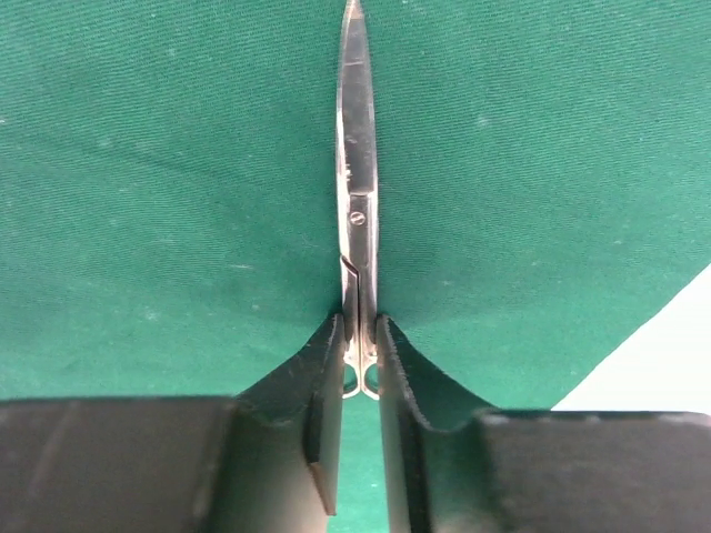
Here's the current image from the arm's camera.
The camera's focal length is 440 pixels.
Prompt: What is the distance between the camera and the point at (276,129)?
Response: 99 mm

Prompt: How far from the camera would you say the point at (157,157) is?
Response: 103 mm

Prompt: Can you tell if the point at (576,277) is more than 200 mm away from the camera? Return a boolean.
Response: False

Prompt: What's the 3D distance the point at (301,234) to the point at (400,244)?
Response: 28 mm

Prompt: Tell me the distance from the viewpoint to the point at (301,234).
Response: 120 mm

